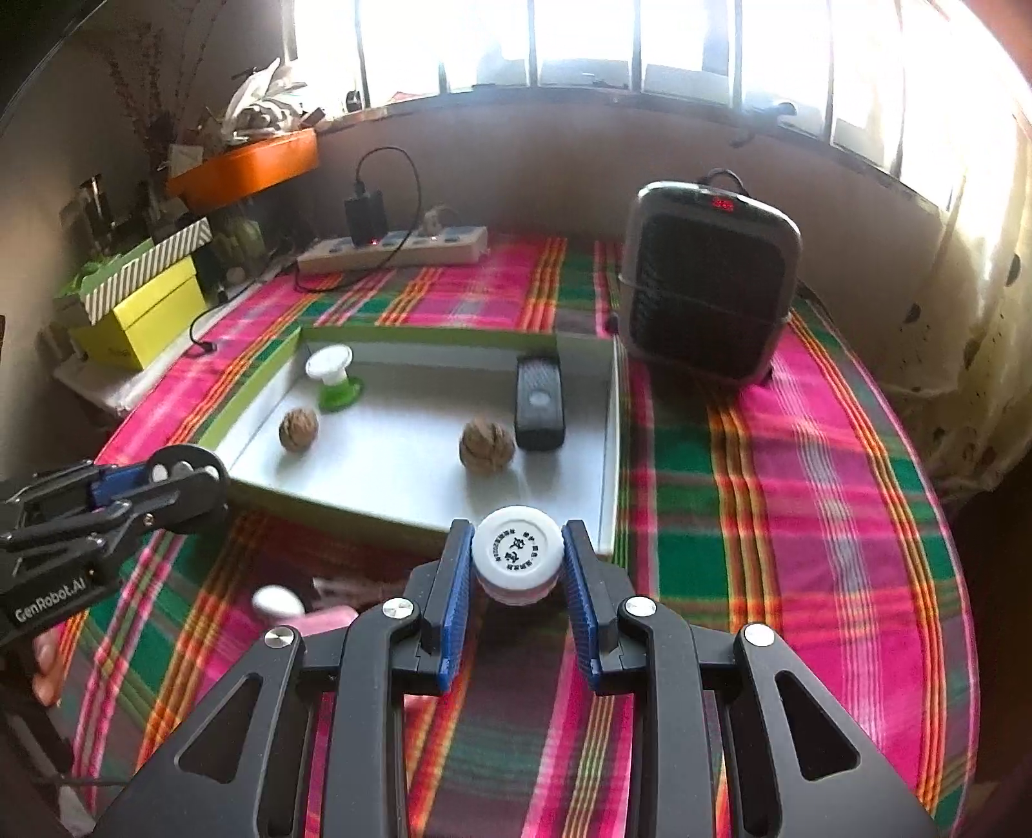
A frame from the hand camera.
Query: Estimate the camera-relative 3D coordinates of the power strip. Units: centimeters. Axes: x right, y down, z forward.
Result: (-6.4, -21.3, 41.5)
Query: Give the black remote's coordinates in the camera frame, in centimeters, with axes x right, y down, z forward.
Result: (1.5, -2.9, 23.1)
